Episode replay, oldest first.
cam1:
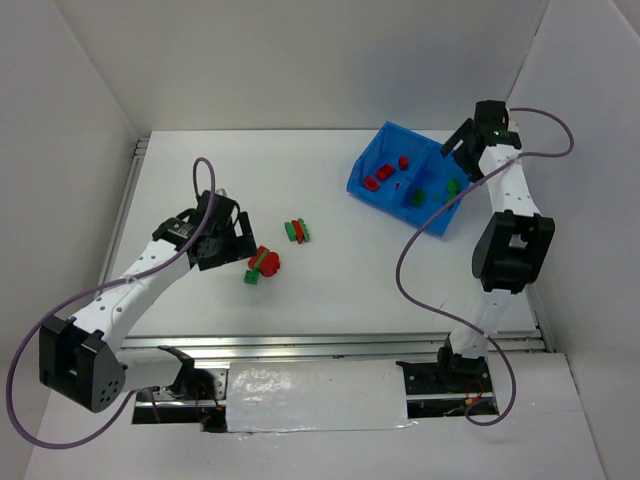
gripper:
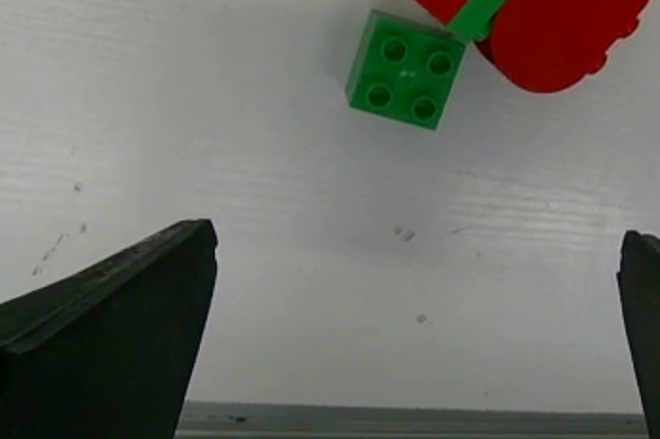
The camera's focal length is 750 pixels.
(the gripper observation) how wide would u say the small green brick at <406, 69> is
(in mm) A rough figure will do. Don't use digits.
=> thirty-three millimetres
